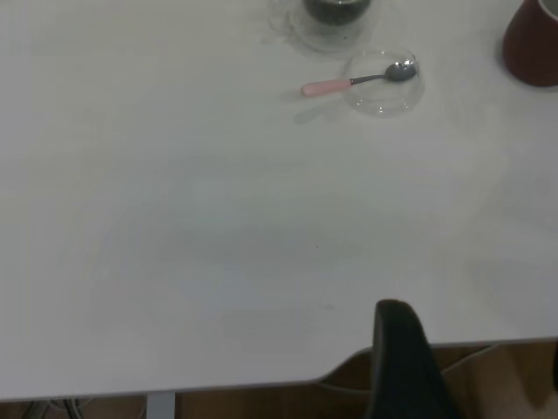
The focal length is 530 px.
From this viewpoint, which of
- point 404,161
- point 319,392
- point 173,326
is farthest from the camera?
point 319,392

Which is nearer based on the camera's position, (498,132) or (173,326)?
(173,326)

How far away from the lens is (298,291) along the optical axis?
478mm

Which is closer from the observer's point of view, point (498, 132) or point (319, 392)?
point (498, 132)

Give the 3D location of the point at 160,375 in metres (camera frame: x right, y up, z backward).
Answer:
(-0.104, -0.134, -0.449)

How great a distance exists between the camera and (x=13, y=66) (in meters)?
0.582

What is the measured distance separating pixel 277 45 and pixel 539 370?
101.3 centimetres

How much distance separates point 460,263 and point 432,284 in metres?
0.034

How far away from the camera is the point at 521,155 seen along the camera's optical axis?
21.07 inches

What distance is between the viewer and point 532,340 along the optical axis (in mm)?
462

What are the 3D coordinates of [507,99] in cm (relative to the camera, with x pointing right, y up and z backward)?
(23.3, 12.2, -56.3)

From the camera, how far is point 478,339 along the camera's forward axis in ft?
1.514

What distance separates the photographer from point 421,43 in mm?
594

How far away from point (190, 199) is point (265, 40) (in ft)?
0.684

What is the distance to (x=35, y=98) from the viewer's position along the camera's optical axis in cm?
56.5

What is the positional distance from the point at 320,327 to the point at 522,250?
201mm

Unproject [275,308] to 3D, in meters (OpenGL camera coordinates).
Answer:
(-0.009, -0.082, -0.472)

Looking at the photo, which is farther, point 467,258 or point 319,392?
point 319,392

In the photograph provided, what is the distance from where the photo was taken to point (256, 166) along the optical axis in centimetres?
53.2

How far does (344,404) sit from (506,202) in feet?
2.459

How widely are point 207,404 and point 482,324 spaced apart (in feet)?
2.653

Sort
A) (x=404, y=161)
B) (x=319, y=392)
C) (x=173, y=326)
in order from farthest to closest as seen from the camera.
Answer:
1. (x=319, y=392)
2. (x=404, y=161)
3. (x=173, y=326)

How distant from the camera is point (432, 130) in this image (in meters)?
0.548
